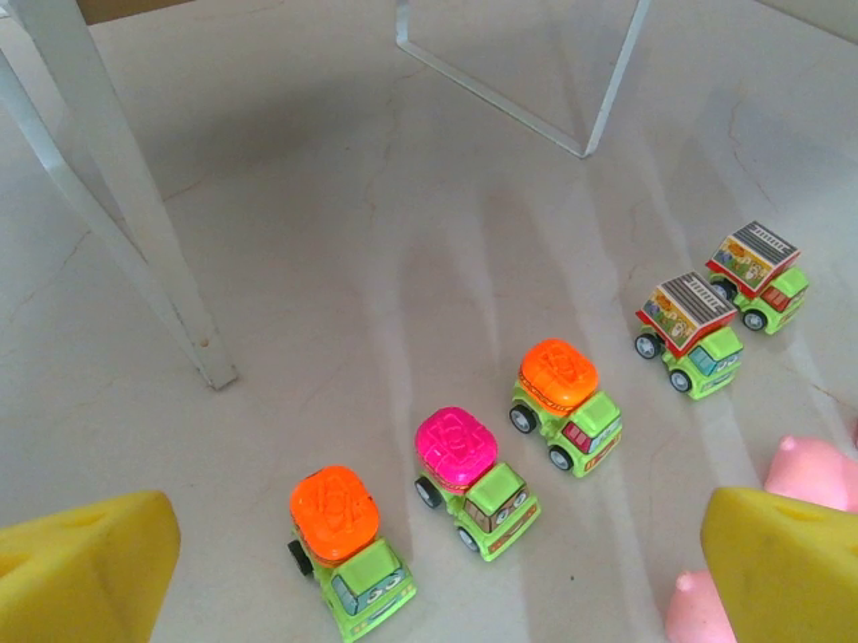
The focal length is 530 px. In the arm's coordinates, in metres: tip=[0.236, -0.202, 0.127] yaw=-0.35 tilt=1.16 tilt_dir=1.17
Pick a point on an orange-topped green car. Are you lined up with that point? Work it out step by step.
Orange-topped green car: at (558, 401)
Spot straight below the gripper: (407, 637)
Offset right in the picture ~ 0.056 m
Offset up in the picture ~ 0.076 m
Picture right, in the arm's axes = (cos(yaw), sin(yaw)) = (cos(-0.35), sin(-0.35)) = (0.939, -0.343)
Picture up, in the arm's axes = (-sin(yaw), cos(yaw)) = (0.343, 0.939)
Move = offset right * picture right + offset up * picture up = 0.056 * (0.939, -0.343) + 0.076 * (0.343, 0.939) = (0.079, 0.052) m
Target = tip + move = (0.236, -0.202) + (0.079, 0.052) = (0.315, -0.150) m
Distance to move = sqrt(0.079**2 + 0.052**2) = 0.095 m
Lined up (within 0.02 m)? 0.095 >= 0.02, so no
